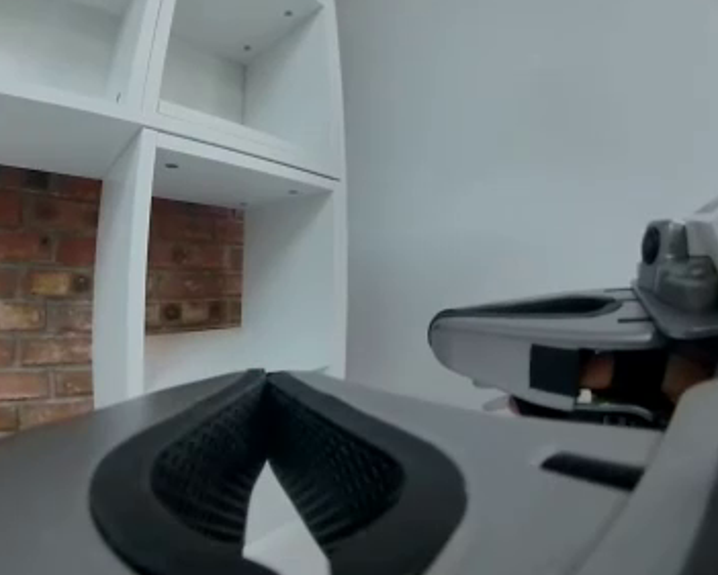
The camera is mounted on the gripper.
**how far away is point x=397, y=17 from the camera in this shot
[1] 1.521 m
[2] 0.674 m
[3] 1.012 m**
2

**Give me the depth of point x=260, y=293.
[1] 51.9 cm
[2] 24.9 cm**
1

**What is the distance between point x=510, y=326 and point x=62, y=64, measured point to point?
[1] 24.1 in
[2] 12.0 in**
1

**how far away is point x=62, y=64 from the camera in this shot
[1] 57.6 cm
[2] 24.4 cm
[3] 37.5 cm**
2

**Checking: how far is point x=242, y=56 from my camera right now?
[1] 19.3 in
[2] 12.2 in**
1

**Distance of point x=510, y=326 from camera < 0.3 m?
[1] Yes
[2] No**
1

